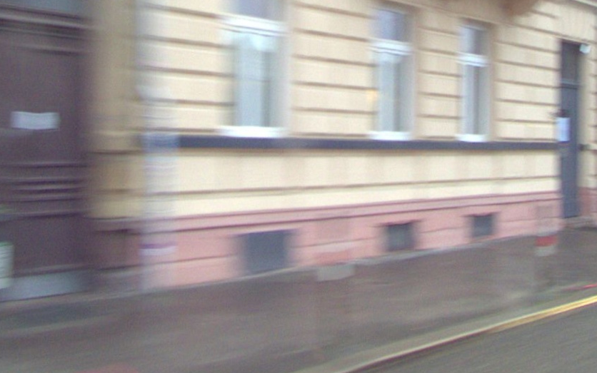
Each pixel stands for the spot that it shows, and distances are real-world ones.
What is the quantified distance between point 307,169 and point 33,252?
3.34m

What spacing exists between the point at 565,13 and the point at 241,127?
24.6 feet

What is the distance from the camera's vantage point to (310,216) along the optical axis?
28.4ft

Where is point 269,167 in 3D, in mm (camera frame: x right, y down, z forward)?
(-336, -209, 8261)

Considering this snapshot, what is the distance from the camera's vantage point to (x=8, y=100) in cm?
639

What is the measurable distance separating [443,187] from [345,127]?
2.27 metres

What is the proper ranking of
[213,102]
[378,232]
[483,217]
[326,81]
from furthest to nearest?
[483,217] → [378,232] → [326,81] → [213,102]

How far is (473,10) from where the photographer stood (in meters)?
10.9

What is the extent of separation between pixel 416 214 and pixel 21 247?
5.48 metres

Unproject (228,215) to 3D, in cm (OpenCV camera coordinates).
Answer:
(-78, 31, 786)

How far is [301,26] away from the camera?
8.48 m

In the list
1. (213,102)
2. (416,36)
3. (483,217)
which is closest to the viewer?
(213,102)

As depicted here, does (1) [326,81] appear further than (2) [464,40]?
No

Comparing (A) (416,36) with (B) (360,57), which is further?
(A) (416,36)

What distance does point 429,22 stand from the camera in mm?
10150

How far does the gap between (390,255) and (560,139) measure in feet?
16.9

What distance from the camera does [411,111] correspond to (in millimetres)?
10299

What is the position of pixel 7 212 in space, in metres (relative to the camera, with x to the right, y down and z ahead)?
(-2.67, 0.23, 6.45)

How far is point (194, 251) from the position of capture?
7527mm

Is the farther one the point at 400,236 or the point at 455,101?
the point at 455,101

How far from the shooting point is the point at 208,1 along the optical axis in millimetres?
7517

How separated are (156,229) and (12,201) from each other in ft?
4.60

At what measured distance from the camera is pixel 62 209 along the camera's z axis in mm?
6755
